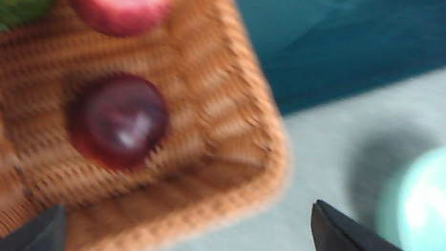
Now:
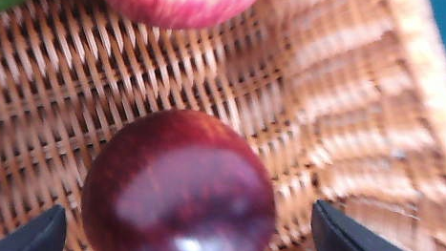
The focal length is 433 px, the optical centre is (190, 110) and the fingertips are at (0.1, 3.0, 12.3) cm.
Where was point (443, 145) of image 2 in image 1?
[254, 94]
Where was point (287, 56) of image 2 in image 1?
[182, 60]
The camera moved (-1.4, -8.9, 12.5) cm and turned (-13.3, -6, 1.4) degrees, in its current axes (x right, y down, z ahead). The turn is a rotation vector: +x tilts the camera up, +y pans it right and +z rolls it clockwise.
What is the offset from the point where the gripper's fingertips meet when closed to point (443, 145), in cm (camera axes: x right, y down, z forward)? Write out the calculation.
In image 1: (254, 94)
Lens distortion: small
Without the rotation = (254, 94) rotated by (13.3, 6, -1.4) degrees = (303, -13)
Shift in y = -13 - 145 = -158 px
Pixels from centre = -13 - 110 = -123 px
Depth = (focal length × move down - pixels from centre × move ahead) / shift = (433 × (-8.9) - (-123) × 12.5) / (-158) = (-3853.7 - (-1537.5)) / (-158) = -2316.2 / (-158) = 14.7 cm
Right of the camera = (x - centre x) × depth / focal length = (443 - 190) × 14.7 / 433 = 8.6 cm
Down from the camera = (y - centre y) × depth / focal length = (145 - 110) × 14.7 / 433 = 1.2 cm
From the fingertips = (right, down, depth) - fingertips = (8.6, 1.2, 14.7) - (0.1, 3.0, 12.3) = (8.5, -1.8, 2.4) cm
Between the fingers? no
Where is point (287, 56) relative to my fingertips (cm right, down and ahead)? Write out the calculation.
In image 1: (182, 60)
Lens distortion: small
Without the rotation = (182, 60) rotated by (13.3, 6, -1.4) degrees = (226, -47)
Shift in y = -47 - 56 = -103 px
Pixels from centre = -47 - 110 = -157 px
Depth = (focal length × move down - pixels from centre × move ahead) / shift = (433 × (-8.9) - (-157) × 12.5) / (-103) = (-3853.7 - (-1962.5)) / (-103) = -1891.2 / (-103) = 18.4 cm
Right of the camera = (x - centre x) × depth / focal length = (287 - 190) × 18.4 / 433 = 4.1 cm
Down from the camera = (y - centre y) × depth / focal length = (56 - 110) × 18.4 / 433 = -2.3 cm
From the fingertips = (right, down, depth) - fingertips = (4.1, -2.3, 18.4) - (0.1, 3.0, 12.3) = (4.0, -5.3, 6.1) cm
Between the fingers? no
